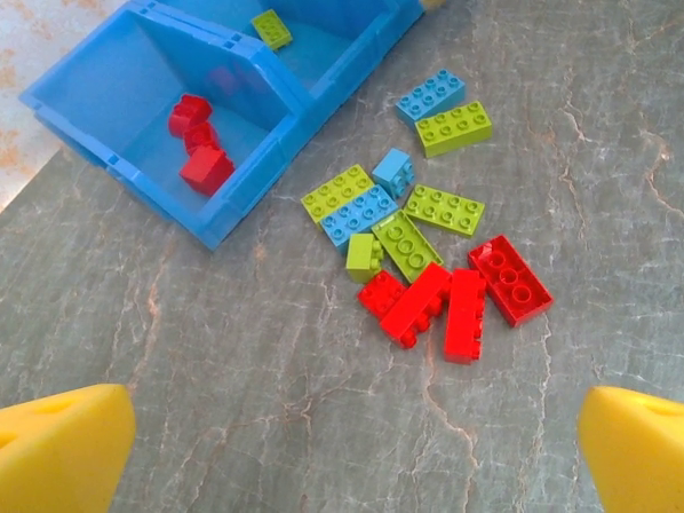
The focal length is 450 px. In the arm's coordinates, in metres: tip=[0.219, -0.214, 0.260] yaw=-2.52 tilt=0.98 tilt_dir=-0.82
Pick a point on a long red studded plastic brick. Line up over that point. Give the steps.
Long red studded plastic brick: pixel (406, 318)
Going straight down, the gripper lands at: (430, 466)
Offset right in the picture ≈ -0.006 m
Offset up in the picture ≈ 0.096 m
Picture right, in the arm's axes = (cos(yaw), sin(yaw)) = (cos(-2.52), sin(-2.52)) = (-0.813, -0.582)
Picture up, in the arm's axes = (-sin(yaw), cos(yaw)) = (0.582, -0.813)
Move = offset right × picture right + offset up × picture up = -0.006 × (-0.813, -0.582) + 0.096 × (0.582, -0.813) = (0.061, -0.075) m
New position = tip + move = (0.219, -0.214) + (0.061, -0.075) = (0.280, -0.289) m
Distance to move = √(0.061² + (-0.075)²) = 0.097 m
Lined up already (within 0.02 m)? 0.097 ≥ 0.02, so no
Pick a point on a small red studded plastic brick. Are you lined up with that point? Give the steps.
Small red studded plastic brick: pixel (516, 290)
Going straight down, the gripper lands at: (430, 466)
Offset right in the picture ≈ 0.074 m
Offset up in the picture ≈ 0.114 m
Picture right, in the arm's axes = (cos(yaw), sin(yaw)) = (cos(-2.52), sin(-2.52)) = (-0.813, -0.582)
Picture up, in the arm's axes = (-sin(yaw), cos(yaw)) = (0.582, -0.813)
Move = offset right × picture right + offset up × picture up = 0.074 × (-0.813, -0.582) + 0.114 × (0.582, -0.813) = (0.006, -0.136) m
New position = tip + move = (0.219, -0.214) + (0.006, -0.136) = (0.225, -0.350) m
Distance to move = √(0.006² + (-0.136)²) = 0.136 m
Lined up (within 0.02 m)? 0.136 ≥ 0.02, so no
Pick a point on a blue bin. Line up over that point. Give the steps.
Blue bin: pixel (183, 38)
Going straight down, the gripper lands at: (430, 466)
Offset right in the picture ≈ -0.195 m
Offset up in the picture ≈ 0.367 m
Picture right, in the arm's axes = (cos(yaw), sin(yaw)) = (cos(-2.52), sin(-2.52)) = (-0.813, -0.582)
Picture up, in the arm's axes = (-sin(yaw), cos(yaw)) = (0.582, -0.813)
Move = offset right × picture right + offset up × picture up = -0.195 × (-0.813, -0.582) + 0.367 × (0.582, -0.813) = (0.372, -0.185) m
New position = tip + move = (0.219, -0.214) + (0.372, -0.185) = (0.591, -0.399) m
Distance to move = √(0.372² + (-0.185)²) = 0.415 m
Lined up already (within 0.02 m)? 0.415 ≥ 0.02, so no
